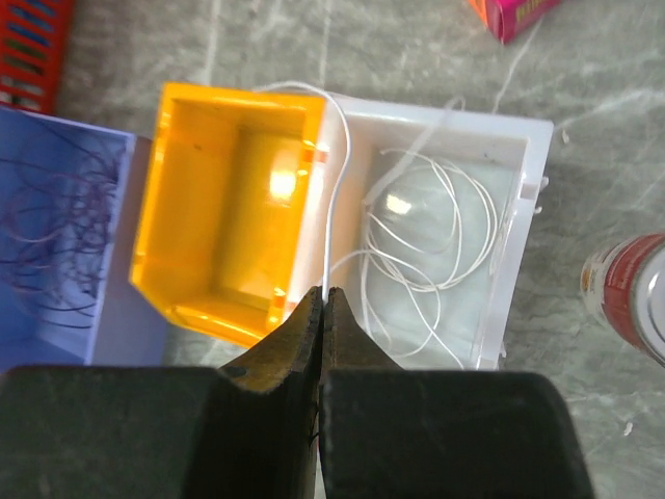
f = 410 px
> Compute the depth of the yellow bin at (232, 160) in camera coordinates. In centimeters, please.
~33.9 centimeters
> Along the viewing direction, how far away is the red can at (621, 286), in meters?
~0.180 meters
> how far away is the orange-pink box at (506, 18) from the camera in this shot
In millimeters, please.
~248 millimeters
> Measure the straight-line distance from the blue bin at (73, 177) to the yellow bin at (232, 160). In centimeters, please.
~18.5 centimeters
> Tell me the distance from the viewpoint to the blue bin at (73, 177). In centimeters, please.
~40.0 centimeters
